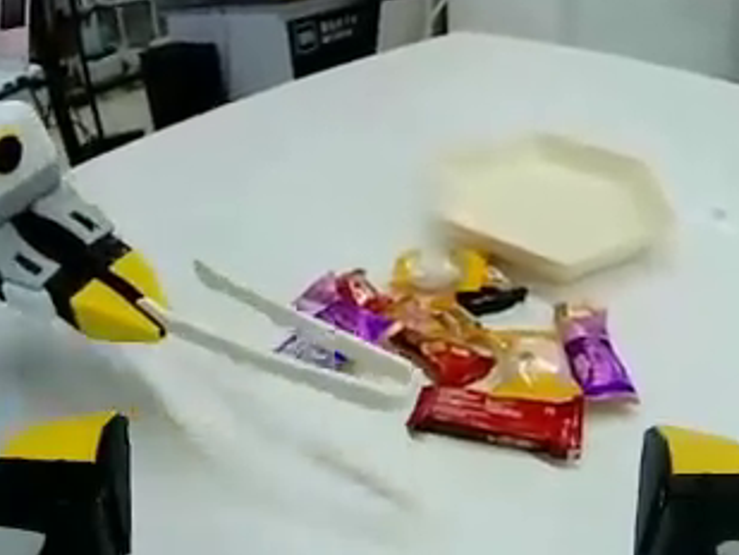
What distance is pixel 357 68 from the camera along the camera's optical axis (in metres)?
0.89

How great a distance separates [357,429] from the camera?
0.907ft

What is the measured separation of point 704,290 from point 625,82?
0.56m

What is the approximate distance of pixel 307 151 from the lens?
22.81 inches

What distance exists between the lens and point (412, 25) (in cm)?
243.5

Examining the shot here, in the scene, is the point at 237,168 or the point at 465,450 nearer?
the point at 465,450

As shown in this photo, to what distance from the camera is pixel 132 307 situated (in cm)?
23.0

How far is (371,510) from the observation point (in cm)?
23.5

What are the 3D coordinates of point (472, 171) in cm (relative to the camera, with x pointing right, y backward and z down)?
(10.0, -47.4, -10.1)

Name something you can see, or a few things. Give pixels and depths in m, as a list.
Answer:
- pale hexagonal tray [551, 202]: 0.438 m
- wrapped snacks [479, 357]: 0.292 m

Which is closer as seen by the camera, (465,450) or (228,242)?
(465,450)

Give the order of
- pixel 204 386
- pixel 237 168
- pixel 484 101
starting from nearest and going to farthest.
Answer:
pixel 204 386 < pixel 237 168 < pixel 484 101

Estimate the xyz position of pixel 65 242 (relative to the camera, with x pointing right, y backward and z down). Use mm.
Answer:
(-177, -257, -14)

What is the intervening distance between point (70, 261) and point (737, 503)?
0.986 feet

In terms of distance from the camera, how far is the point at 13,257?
0.752ft

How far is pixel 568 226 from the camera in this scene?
40.6 centimetres

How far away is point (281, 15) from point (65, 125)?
4.806 feet

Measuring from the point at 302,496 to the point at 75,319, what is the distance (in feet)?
0.48
